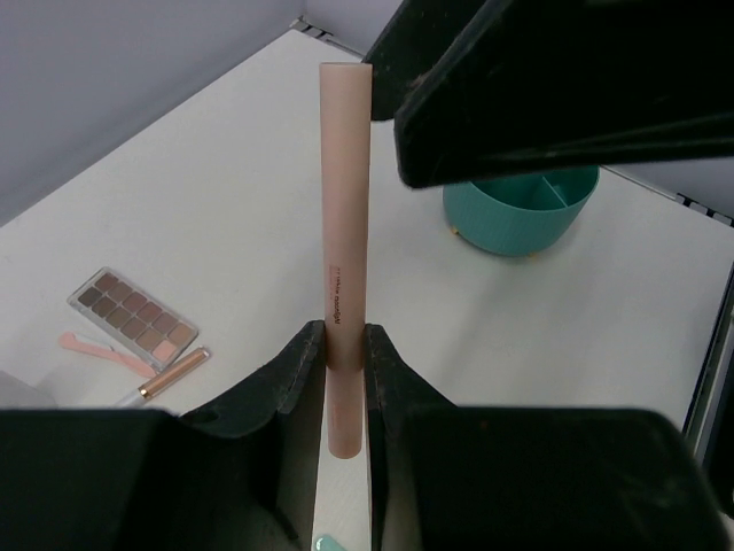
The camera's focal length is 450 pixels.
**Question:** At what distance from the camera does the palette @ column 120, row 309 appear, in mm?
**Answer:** The palette @ column 120, row 309 sits about 442 millimeters away.

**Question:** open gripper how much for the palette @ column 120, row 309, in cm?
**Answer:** Roughly 5 centimeters.

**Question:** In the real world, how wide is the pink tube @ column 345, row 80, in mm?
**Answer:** I'd put it at 12 millimeters.

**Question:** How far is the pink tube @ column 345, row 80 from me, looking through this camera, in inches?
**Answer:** That's 4 inches.

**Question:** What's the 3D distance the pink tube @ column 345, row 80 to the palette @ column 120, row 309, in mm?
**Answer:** approx 418 millimeters

